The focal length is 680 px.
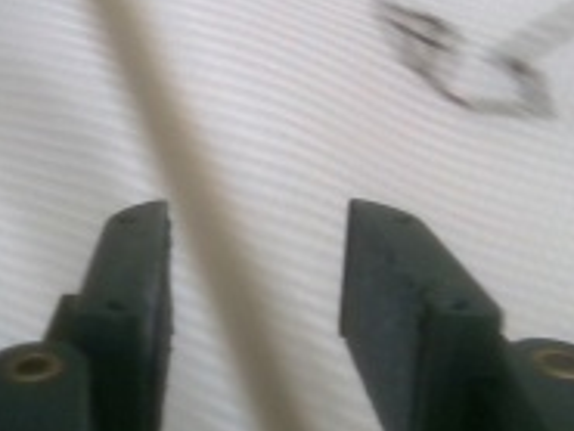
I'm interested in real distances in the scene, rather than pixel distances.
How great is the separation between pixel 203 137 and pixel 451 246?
71 millimetres

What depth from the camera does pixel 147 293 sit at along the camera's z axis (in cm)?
7.8

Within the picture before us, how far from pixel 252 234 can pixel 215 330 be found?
27 millimetres

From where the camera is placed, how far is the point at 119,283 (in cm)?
7.9

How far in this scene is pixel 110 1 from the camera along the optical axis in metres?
0.198

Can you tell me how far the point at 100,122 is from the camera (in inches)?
7.41

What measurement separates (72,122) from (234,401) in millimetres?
90

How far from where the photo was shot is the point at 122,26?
0.196 m

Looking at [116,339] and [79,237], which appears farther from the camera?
[79,237]

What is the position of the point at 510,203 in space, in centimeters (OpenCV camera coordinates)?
(5.5, -0.3, 17.7)

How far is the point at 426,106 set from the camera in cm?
18.7

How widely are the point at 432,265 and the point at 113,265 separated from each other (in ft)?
0.127

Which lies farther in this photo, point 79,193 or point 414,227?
point 79,193

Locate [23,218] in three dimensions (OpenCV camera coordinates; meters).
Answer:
(-0.074, 0.001, 0.181)

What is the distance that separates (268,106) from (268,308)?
0.056 meters

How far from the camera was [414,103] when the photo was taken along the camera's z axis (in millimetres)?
187

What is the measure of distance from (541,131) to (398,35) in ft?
0.150

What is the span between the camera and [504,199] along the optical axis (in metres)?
0.177

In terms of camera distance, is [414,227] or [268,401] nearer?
[414,227]

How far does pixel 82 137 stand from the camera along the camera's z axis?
18.7 centimetres

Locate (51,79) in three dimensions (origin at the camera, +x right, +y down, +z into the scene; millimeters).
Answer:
(-70, -40, 191)
